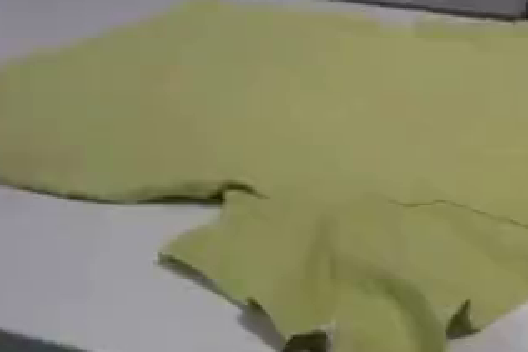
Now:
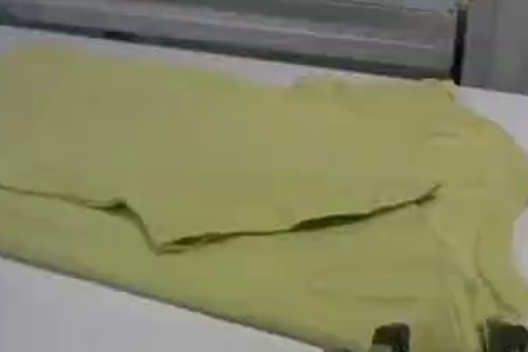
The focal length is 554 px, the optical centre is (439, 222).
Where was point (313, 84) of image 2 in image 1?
[432, 26]
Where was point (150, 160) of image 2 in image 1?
[338, 83]
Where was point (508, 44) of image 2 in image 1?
out of view
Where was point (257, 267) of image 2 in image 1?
[448, 151]
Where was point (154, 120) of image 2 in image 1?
[322, 55]
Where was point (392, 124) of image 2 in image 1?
[507, 58]
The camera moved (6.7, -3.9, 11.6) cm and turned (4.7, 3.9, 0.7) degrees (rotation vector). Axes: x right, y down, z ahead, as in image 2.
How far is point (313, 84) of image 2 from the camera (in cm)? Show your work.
In image 1: (432, 26)
Lens distortion: small
With the camera's turn undone = (432, 26) rotated by (-4.7, -3.9, -0.7) degrees = (393, 76)
Disparity in x = 393 − 313 = 80 px
Pixels from centre = 393 − 439 = -46 px
Depth = (focal length × move right − pixels from centre × move ahead) / disparity = (554 × 6.7 − (-46) × 11.6) / 80 = (3711.8 − (-533.6)) / 80 = 4245.4 / 80 = 53.1 cm
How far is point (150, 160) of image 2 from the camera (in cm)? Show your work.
In image 1: (338, 83)
Lens distortion: small
With the camera's turn undone = (338, 83) rotated by (-4.7, -3.9, -0.7) degrees = (299, 130)
Disparity in x = 299 − 150 = 149 px
Pixels from centre = 299 − 439 = -140 px
Depth = (focal length × move right − pixels from centre × move ahead) / disparity = (554 × 6.7 − (-140) × 11.6) / 149 = (3711.8 − (-1624)) / 149 = 5335.8 / 149 = 35.8 cm
